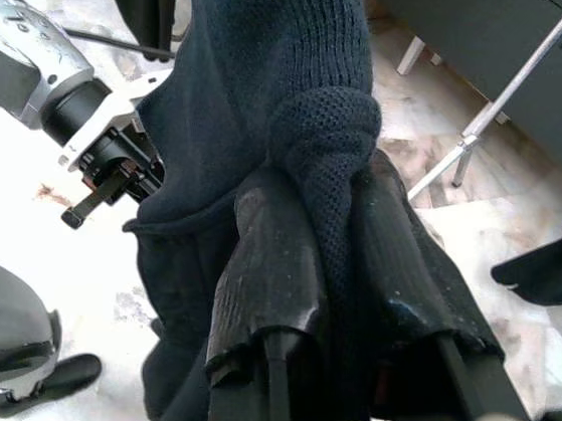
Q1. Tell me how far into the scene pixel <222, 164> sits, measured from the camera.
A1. About 12.1 centimetres.

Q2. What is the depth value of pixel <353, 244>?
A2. About 6.3 centimetres.

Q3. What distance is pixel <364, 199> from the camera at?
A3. About 6.5 centimetres.

